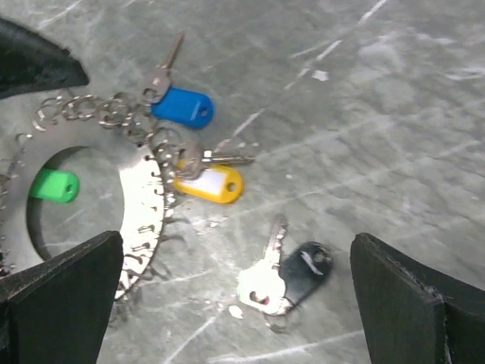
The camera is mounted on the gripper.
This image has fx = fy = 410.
Does nudging the yellow key at (x=216, y=186) on its right side, as the camera sees it, move it farther or closer, relative to the green key at (x=57, y=182)?
1: closer
2: farther
Answer:
1
Would moving the gripper rightward in the image take it from the green key at (x=57, y=182) toward the yellow key at (x=216, y=186)?
1: yes
2: no
Answer:
1
